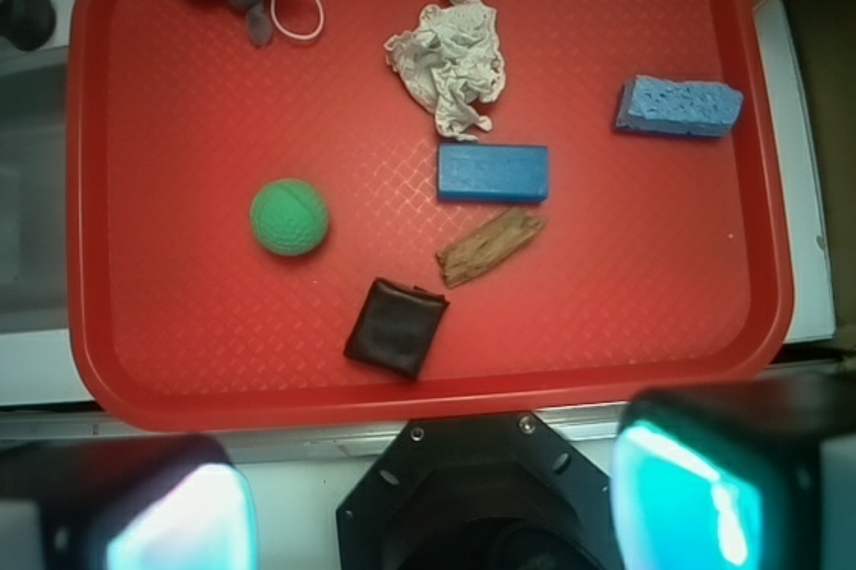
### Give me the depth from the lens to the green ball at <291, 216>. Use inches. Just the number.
10.3

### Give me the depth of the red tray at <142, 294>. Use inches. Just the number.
11.2

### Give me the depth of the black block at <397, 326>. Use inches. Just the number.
10.6

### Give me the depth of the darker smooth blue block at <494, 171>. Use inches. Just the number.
11.0

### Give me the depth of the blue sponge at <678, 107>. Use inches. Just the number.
10.9

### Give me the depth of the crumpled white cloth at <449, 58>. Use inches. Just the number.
10.6

